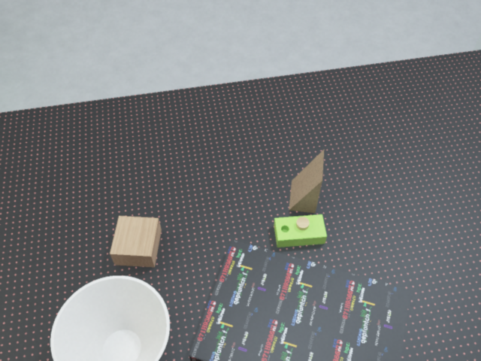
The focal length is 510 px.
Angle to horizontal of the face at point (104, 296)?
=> 59°
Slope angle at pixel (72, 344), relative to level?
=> 59°
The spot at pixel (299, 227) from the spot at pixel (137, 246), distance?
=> 23 cm
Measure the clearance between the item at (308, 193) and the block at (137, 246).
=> 20 cm
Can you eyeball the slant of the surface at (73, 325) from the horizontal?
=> 59°
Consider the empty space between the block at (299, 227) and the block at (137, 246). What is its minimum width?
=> 17 cm
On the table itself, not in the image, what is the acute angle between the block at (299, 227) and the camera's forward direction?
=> 85°
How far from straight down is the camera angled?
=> 36°
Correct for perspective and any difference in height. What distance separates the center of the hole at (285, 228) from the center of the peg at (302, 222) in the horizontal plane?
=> 3 cm
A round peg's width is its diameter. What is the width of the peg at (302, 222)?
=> 2 cm
